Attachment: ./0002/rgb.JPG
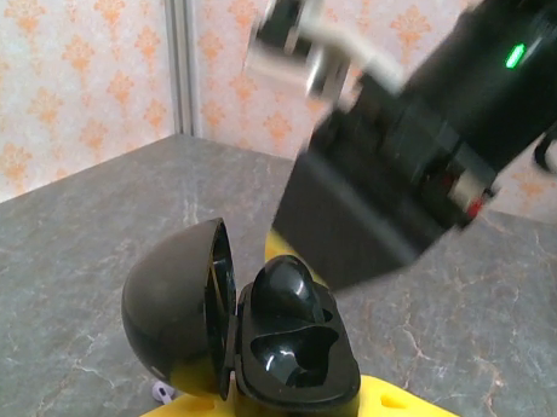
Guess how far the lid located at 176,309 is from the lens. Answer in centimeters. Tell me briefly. Around 6.7 cm.
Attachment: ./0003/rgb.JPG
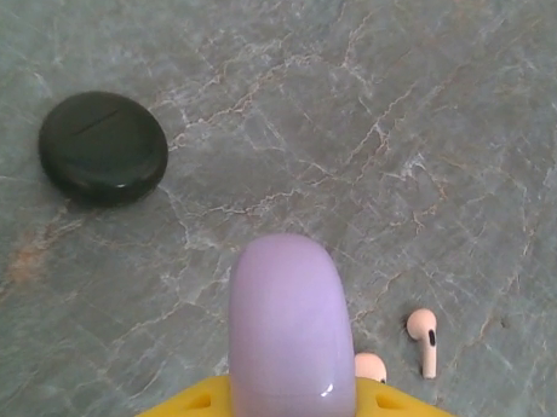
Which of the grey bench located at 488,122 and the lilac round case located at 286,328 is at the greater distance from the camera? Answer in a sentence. The grey bench is further away.
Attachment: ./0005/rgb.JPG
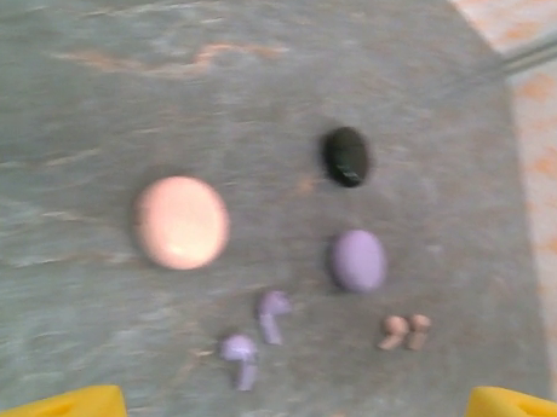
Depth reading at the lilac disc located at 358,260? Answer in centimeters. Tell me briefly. Approximately 34.9 cm.
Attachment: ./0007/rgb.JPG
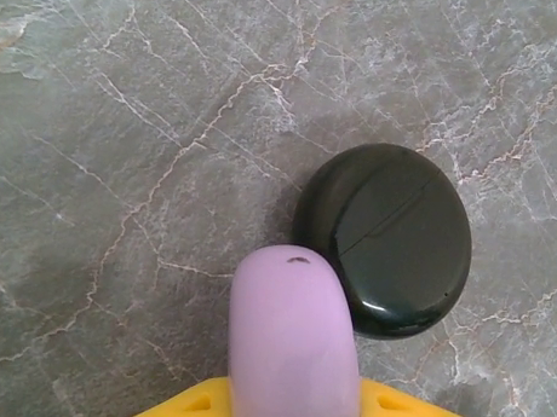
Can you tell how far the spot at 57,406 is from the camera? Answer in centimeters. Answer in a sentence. I'd estimate 9.4 cm.
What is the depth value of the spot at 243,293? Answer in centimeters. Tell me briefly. Close to 7.5 cm.
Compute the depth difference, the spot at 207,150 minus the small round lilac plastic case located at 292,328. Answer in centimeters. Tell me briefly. Just about 5.0 cm.
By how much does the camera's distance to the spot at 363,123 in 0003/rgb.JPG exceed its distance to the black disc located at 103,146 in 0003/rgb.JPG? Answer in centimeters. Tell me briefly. 9.3 cm.
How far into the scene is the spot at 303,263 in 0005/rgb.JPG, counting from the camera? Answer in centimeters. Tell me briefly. Around 33.5 cm.
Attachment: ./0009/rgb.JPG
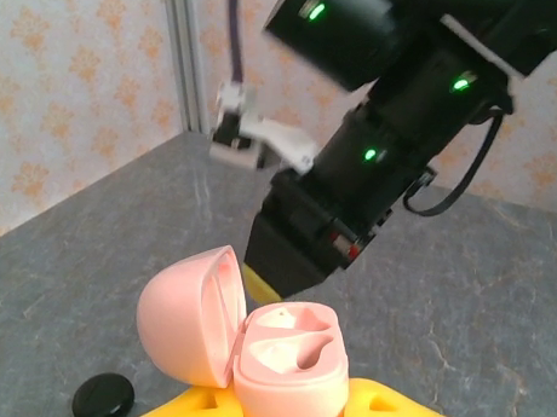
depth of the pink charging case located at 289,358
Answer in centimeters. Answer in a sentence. The depth is 8.4 cm.
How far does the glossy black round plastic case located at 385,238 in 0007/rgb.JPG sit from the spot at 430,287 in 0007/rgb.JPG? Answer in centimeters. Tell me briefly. Best guess: 1.7 cm.
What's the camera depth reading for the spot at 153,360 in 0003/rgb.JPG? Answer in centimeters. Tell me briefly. Roughly 18.0 cm.
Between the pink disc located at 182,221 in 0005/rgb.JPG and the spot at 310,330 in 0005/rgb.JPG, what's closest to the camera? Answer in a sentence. The pink disc located at 182,221 in 0005/rgb.JPG is closest.
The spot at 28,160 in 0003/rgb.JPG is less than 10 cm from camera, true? No.
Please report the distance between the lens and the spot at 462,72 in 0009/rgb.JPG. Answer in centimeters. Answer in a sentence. That's 24.2 cm.
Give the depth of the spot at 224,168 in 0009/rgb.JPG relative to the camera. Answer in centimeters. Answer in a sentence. I'd estimate 77.3 cm.
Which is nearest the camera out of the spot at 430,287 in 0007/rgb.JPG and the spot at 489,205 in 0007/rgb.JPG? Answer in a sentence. The nearer one is the spot at 430,287 in 0007/rgb.JPG.
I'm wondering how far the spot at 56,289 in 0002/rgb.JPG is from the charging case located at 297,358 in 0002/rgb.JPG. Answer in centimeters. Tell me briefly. Around 45.5 cm.
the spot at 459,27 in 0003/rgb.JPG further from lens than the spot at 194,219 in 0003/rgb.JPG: Yes.
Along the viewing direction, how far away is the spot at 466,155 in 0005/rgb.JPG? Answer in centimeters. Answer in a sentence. It's roughly 60.5 cm from the lens.
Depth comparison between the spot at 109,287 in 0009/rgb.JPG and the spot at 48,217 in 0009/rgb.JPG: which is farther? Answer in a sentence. The spot at 48,217 in 0009/rgb.JPG is further away.
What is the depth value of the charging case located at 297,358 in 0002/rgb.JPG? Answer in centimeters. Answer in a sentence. It's about 8.3 cm away.
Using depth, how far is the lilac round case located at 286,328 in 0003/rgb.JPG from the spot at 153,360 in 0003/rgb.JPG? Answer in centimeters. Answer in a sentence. That's roughly 12.7 cm.
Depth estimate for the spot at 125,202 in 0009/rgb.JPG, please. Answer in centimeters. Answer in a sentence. It's roughly 68.8 cm from the lens.
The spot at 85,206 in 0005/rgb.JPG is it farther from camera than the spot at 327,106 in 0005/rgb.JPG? No.
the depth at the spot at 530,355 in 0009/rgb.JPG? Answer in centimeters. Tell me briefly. Close to 43.5 cm.
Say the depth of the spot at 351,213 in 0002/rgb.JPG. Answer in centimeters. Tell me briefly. Estimated at 17.3 cm.
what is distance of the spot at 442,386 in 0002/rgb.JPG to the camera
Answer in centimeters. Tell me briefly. Maybe 37.5 cm.
